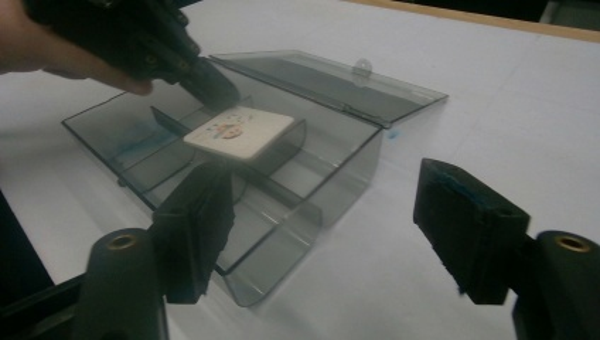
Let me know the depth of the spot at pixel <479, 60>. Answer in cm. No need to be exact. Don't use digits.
Thirty-two centimetres.
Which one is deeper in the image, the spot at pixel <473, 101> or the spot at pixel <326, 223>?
The spot at pixel <473, 101>.
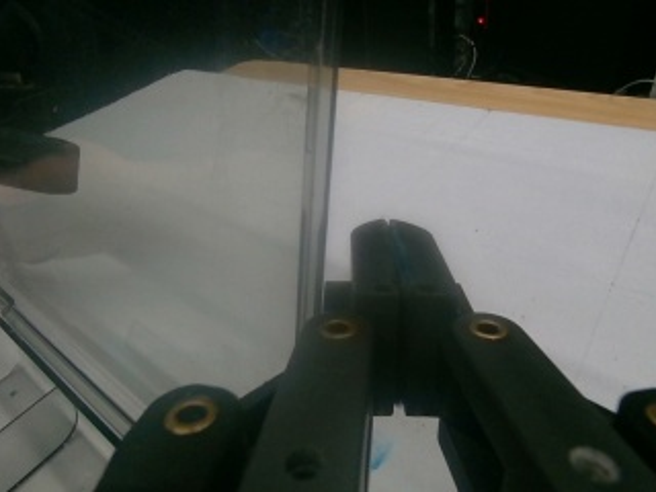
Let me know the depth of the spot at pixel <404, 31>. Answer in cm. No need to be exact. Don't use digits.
One hundred sixty-four centimetres.
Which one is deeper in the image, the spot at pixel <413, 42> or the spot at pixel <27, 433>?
The spot at pixel <413, 42>.
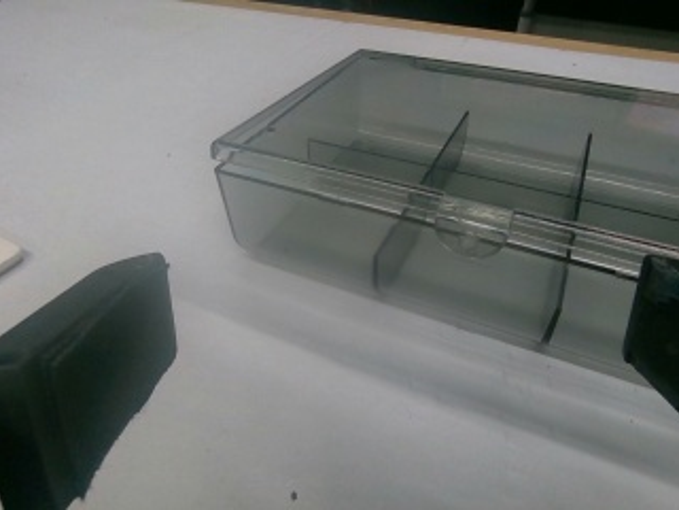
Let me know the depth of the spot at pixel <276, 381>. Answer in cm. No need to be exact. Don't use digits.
Fifteen centimetres.
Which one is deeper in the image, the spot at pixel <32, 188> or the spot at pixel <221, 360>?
The spot at pixel <32, 188>.
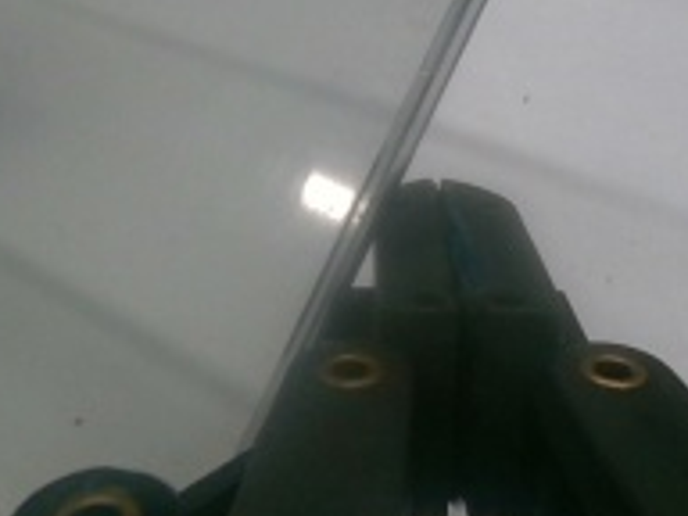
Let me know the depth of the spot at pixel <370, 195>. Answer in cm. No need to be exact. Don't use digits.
Nineteen centimetres.
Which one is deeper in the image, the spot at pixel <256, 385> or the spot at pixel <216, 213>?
The spot at pixel <216, 213>.
